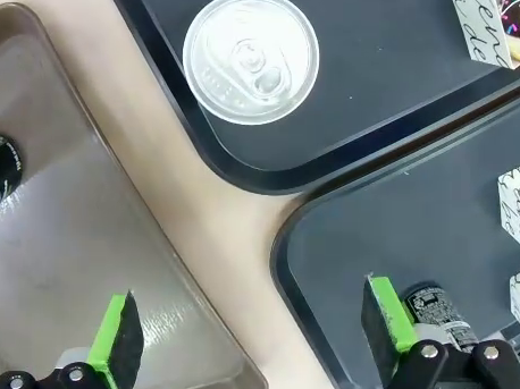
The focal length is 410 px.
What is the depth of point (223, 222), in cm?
30.6
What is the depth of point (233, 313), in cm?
33.7
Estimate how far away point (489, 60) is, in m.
0.230
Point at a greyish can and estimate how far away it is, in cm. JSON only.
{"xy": [251, 58], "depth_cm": 14.8}
